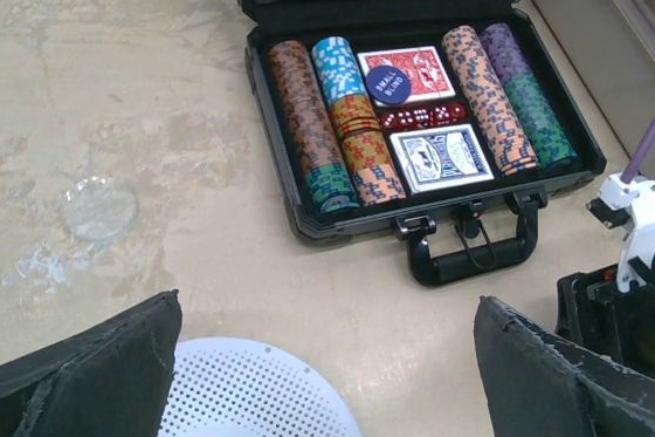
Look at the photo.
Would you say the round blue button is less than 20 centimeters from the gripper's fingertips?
no
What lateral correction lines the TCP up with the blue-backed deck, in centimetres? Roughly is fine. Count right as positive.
+10
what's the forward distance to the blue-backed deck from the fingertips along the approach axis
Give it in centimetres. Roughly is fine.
29
